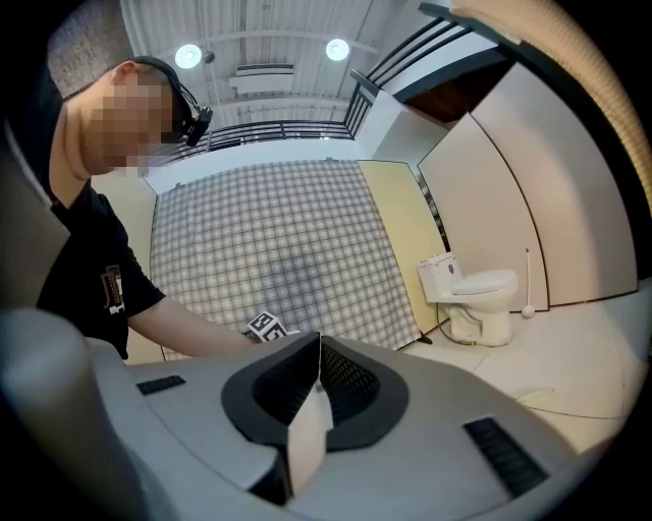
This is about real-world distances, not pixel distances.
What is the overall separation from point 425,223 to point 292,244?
133.5 centimetres

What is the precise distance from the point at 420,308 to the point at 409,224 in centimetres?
77.6

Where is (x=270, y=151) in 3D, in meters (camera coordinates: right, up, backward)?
(-0.840, 1.731, -2.080)

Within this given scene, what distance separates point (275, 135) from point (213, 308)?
10.148 ft

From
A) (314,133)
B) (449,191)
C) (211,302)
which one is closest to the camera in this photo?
(211,302)

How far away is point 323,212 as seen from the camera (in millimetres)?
1156

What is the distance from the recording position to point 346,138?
2.721m

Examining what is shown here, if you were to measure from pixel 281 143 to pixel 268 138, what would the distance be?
1.567 feet

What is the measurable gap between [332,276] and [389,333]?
61.9 centimetres

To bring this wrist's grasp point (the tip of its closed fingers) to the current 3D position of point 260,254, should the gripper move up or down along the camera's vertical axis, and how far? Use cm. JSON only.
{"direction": "up", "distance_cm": 8.4}

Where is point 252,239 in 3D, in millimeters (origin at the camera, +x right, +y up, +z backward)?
(-485, 136, -989)

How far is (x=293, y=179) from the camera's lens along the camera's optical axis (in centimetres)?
117.6

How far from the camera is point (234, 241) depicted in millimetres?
962

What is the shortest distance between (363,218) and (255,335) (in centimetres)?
114.2

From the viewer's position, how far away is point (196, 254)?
2.942ft

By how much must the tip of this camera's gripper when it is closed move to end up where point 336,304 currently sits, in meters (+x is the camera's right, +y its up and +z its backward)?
(0.097, -0.253, -0.903)

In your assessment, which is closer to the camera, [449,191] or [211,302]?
[211,302]

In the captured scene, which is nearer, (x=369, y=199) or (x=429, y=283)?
(x=429, y=283)

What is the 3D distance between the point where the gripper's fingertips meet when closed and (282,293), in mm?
897

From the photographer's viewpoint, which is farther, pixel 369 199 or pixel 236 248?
pixel 369 199

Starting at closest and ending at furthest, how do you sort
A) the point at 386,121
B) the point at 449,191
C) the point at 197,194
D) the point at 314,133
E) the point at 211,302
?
the point at 211,302, the point at 197,194, the point at 449,191, the point at 386,121, the point at 314,133

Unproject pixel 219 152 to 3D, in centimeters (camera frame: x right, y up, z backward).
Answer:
(-168.4, 174.9, -190.9)

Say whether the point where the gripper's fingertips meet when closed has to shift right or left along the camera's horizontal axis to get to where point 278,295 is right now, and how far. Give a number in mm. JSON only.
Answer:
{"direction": "left", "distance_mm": 277}

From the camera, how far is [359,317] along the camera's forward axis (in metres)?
1.020

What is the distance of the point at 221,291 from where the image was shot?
87.4cm

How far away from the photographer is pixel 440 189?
136.0 cm

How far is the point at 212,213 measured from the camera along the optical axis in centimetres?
98.2
